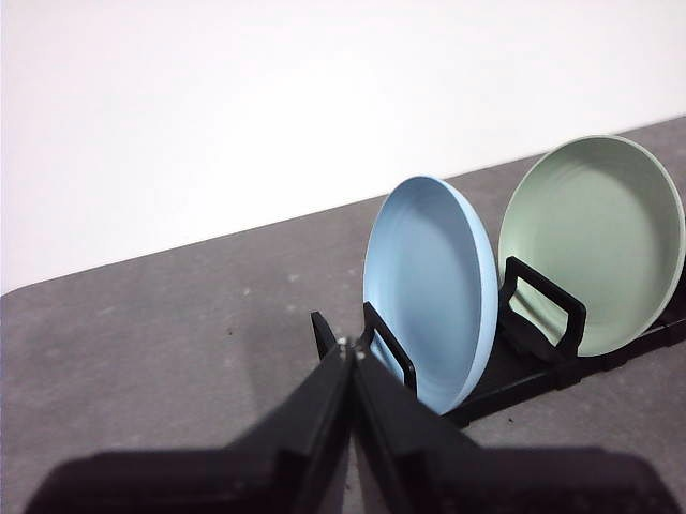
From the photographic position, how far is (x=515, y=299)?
0.511m

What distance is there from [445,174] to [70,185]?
0.607m

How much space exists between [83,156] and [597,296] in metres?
0.682

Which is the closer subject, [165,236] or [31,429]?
[31,429]

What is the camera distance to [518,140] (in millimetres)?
900

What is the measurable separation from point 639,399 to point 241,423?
1.134 feet

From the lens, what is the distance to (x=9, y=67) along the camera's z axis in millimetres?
627

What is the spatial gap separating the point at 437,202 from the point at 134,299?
1.509 ft

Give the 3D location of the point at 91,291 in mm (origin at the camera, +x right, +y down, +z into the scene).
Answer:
(-371, 49, 699)

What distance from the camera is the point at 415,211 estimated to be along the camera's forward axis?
44.1 centimetres

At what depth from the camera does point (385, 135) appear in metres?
0.820

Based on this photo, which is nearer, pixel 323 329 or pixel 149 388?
pixel 323 329

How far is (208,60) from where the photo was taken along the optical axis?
0.692 meters

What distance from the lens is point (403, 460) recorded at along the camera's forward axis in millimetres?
67

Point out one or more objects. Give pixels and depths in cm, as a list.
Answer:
- blue plate (431, 292): 41.9 cm
- green plate (592, 241): 45.6 cm

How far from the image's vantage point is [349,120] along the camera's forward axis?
790mm

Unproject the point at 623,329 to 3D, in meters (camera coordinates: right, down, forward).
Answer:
(0.231, 0.061, 0.416)

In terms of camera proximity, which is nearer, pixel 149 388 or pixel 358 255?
pixel 149 388
